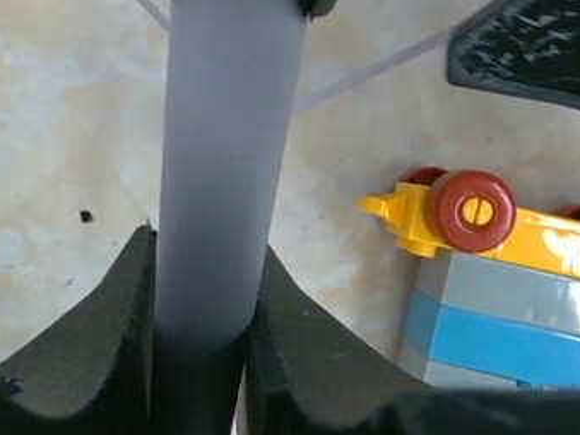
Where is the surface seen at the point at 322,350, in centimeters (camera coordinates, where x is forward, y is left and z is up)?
(8.9, -0.3, -1.5)

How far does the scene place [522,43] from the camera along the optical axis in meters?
0.172

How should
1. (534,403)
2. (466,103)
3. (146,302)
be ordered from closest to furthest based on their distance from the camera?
(534,403) → (146,302) → (466,103)

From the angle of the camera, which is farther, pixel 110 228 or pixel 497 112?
pixel 497 112

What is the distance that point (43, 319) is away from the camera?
0.283 metres

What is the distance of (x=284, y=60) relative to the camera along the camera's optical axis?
0.071 meters

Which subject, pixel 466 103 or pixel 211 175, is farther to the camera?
pixel 466 103

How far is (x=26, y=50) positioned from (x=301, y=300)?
0.228 metres

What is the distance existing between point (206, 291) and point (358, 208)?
216 millimetres

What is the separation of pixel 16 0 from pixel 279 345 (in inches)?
9.92

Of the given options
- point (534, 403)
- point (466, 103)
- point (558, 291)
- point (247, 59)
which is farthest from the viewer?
point (466, 103)

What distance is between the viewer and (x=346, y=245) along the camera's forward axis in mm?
302

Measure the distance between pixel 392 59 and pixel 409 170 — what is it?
4.7 centimetres

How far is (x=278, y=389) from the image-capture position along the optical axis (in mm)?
77

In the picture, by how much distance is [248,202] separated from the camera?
3.28 inches

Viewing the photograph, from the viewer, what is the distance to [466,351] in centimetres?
26.5

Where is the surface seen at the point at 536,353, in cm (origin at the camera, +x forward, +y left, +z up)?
(26.7, -8.2, -4.5)

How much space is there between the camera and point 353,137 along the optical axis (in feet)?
1.005

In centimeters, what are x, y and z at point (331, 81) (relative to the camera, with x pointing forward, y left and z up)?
(30.8, -1.6, 5.7)

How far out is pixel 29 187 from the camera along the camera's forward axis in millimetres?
286

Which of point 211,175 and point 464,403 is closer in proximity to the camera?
point 464,403

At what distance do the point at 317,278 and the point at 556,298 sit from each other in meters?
0.086

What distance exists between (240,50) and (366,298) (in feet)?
0.789
